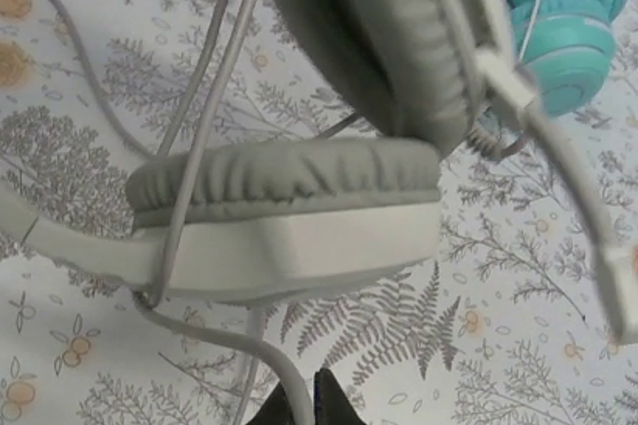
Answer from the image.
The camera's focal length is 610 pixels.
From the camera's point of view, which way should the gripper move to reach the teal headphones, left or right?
Right
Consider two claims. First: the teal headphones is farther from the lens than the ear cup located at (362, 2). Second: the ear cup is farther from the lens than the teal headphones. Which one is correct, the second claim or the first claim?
The first claim
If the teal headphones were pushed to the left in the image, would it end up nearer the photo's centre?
Yes
